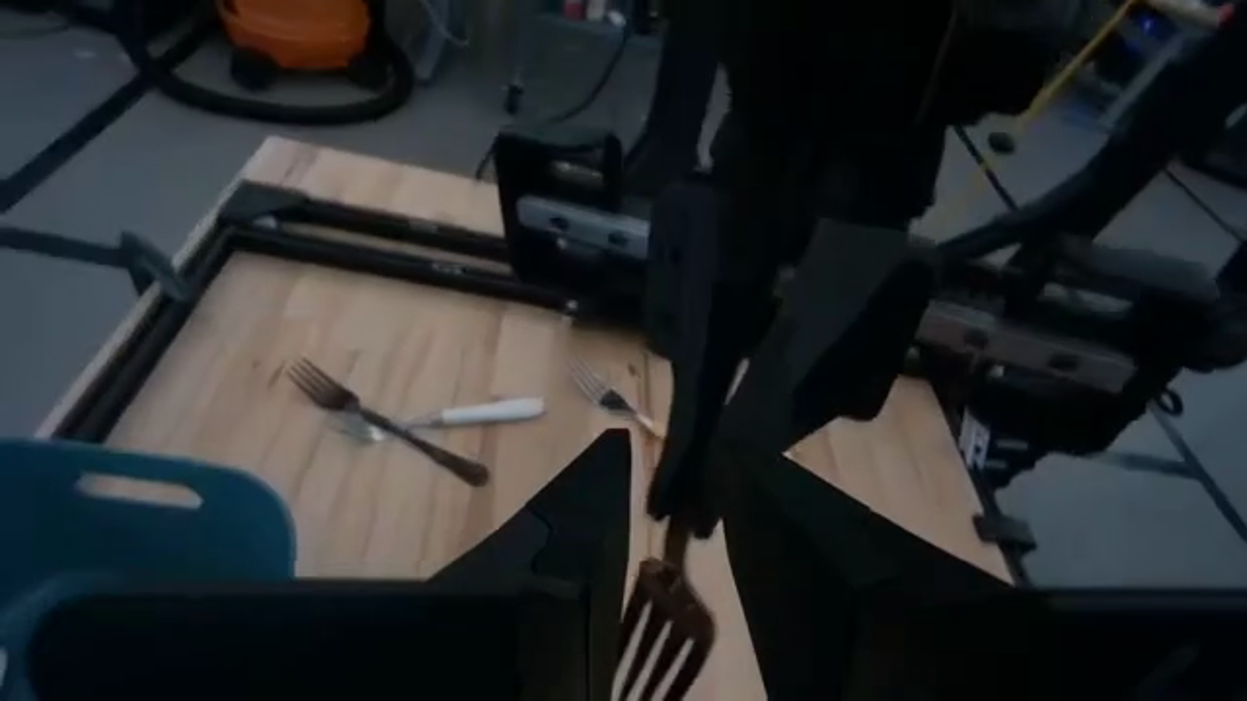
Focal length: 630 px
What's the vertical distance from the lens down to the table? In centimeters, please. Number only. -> 43.6
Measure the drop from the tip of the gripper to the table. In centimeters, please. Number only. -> 34.7
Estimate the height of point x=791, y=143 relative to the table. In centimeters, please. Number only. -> 36.2
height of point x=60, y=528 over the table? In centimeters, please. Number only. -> 5.1
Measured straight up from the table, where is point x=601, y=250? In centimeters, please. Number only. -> 30.7
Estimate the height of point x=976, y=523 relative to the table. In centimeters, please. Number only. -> 0.0
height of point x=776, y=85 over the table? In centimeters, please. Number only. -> 37.3
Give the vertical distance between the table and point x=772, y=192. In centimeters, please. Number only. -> 35.1
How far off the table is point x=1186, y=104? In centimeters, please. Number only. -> 32.9
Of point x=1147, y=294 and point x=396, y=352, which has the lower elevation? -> point x=396, y=352
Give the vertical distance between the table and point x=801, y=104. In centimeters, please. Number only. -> 37.1
